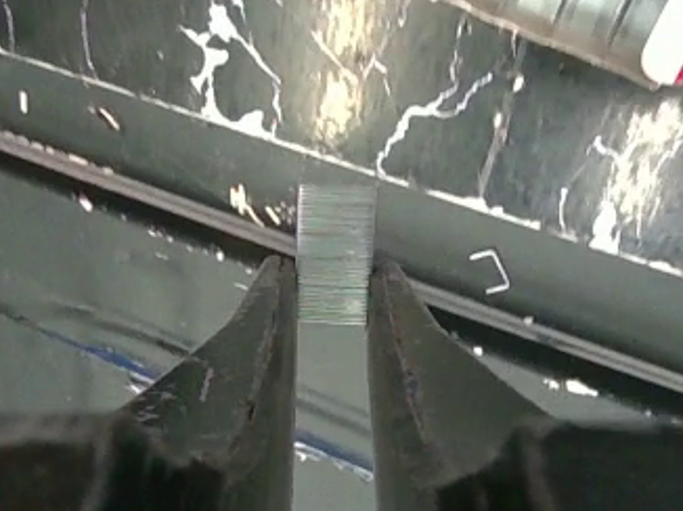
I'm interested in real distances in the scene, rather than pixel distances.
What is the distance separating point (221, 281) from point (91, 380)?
79mm

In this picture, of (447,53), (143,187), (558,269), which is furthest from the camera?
(143,187)

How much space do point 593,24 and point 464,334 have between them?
10.2cm

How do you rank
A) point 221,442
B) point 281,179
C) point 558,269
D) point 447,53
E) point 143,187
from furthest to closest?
point 143,187
point 281,179
point 558,269
point 447,53
point 221,442

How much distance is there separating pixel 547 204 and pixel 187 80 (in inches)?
4.21

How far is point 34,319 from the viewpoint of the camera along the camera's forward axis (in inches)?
12.07

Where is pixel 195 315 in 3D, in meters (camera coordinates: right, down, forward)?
(-0.048, 0.019, 0.276)

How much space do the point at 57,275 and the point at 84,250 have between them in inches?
0.73

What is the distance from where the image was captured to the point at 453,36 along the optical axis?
0.652 feet

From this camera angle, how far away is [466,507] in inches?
1.81

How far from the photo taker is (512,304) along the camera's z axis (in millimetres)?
249

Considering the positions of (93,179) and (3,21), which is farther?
(93,179)

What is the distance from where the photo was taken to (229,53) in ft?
0.736

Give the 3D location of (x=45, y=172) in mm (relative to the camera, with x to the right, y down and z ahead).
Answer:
(-101, -29, 280)

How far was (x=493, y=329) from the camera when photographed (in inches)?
9.71

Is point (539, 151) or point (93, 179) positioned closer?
point (539, 151)

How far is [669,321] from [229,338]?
0.504 feet

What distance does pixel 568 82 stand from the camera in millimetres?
194

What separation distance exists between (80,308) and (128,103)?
78mm

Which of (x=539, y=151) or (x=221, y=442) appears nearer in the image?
(x=221, y=442)

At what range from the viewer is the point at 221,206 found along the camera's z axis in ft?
0.896

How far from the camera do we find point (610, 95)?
192mm

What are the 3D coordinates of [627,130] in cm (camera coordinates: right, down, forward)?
(6.9, -3.0, 19.5)
